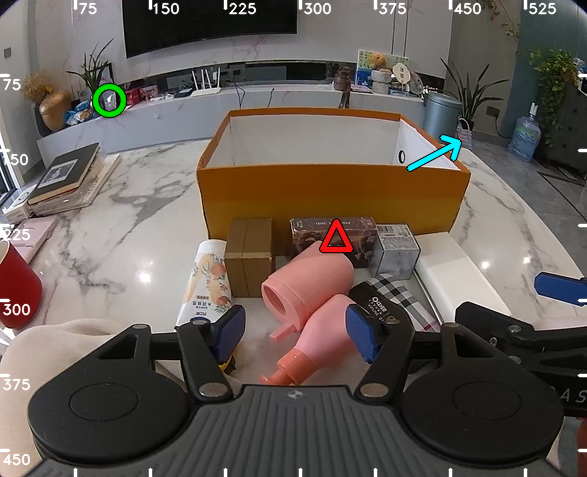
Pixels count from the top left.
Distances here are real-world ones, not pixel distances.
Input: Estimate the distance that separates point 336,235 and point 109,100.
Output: 2189 millimetres
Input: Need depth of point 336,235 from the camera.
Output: 271 millimetres
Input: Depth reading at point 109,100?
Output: 1511 millimetres
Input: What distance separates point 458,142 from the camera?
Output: 1597 millimetres
